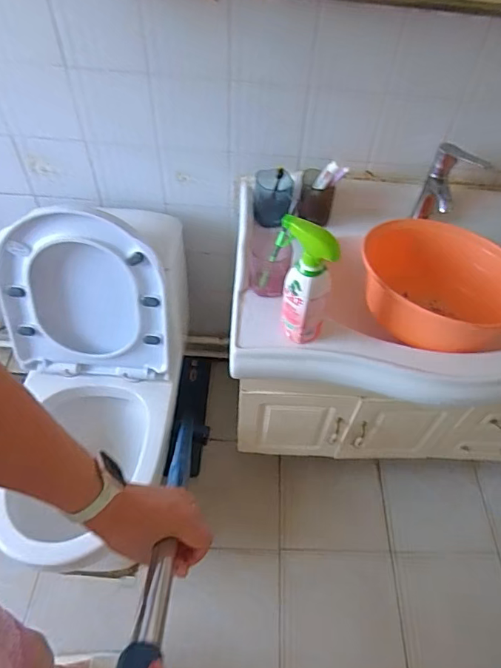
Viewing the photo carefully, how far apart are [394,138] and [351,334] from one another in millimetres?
519

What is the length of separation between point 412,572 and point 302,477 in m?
0.37

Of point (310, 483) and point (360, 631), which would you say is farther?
point (310, 483)

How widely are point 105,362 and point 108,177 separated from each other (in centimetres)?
42.1

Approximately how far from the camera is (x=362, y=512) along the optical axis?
50.98 inches

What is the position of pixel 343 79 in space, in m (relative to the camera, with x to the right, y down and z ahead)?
(0.187, -0.511, 0.876)

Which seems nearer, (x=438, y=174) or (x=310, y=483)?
(x=438, y=174)

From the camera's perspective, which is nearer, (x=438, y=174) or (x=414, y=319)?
(x=414, y=319)

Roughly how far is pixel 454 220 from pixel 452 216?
0.01 m

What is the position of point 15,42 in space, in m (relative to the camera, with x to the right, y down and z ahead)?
(-0.412, -0.516, 0.806)

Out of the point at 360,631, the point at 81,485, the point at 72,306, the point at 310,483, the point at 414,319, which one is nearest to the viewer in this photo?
the point at 81,485

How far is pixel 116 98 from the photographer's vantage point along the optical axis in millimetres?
882

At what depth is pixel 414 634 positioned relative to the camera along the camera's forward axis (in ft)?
3.75

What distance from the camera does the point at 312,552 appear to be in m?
1.25

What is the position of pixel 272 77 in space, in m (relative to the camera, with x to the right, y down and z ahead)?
(0.042, -0.479, 0.823)

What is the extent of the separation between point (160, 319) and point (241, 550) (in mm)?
673

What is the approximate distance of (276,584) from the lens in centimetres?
120.5

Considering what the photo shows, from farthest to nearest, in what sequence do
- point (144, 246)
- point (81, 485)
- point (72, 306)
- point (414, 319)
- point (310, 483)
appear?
point (310, 483) > point (72, 306) > point (144, 246) > point (414, 319) > point (81, 485)

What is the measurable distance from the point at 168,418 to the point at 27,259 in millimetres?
501

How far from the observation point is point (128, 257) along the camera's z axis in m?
0.90

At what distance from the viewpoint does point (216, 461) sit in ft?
4.36

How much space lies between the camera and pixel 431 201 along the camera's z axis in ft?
3.16

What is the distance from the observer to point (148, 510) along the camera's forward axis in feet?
1.64
